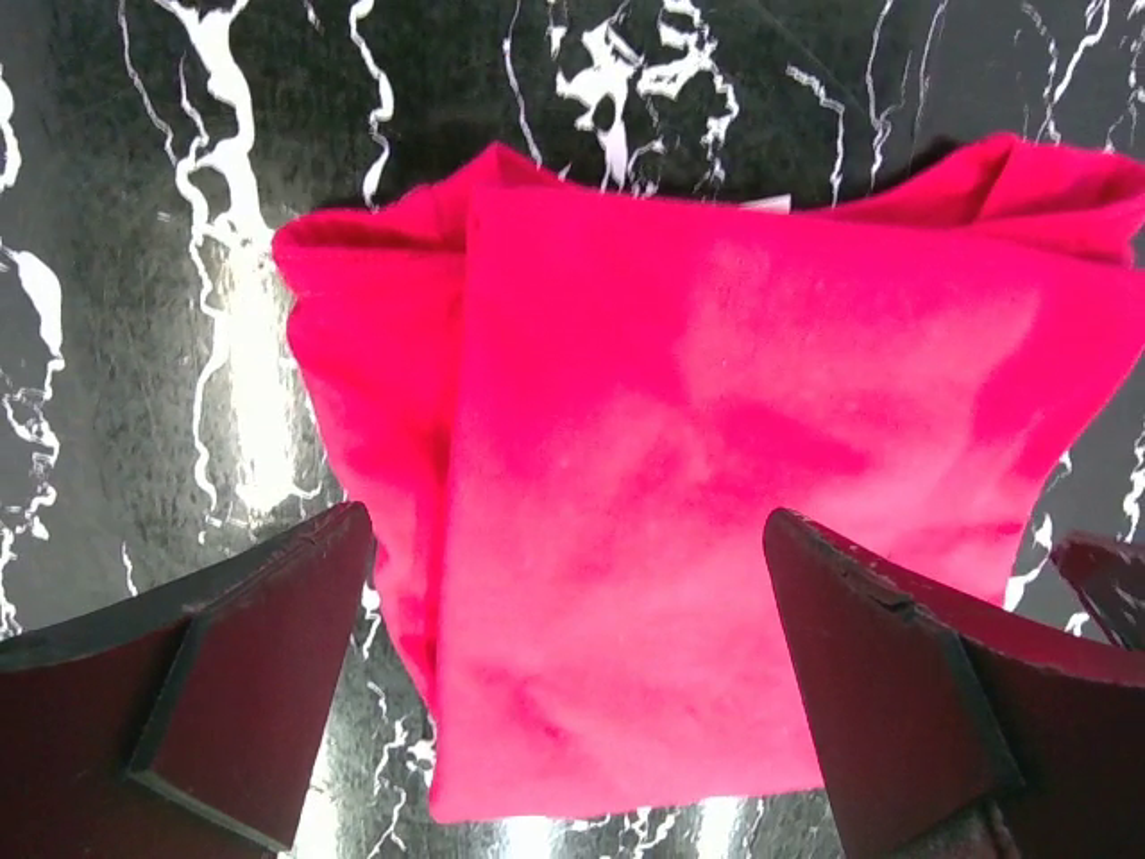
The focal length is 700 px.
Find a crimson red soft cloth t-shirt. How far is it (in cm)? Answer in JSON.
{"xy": [575, 385], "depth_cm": 18.7}
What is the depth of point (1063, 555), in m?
0.191
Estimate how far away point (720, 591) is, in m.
0.218
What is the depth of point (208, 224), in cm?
18.4
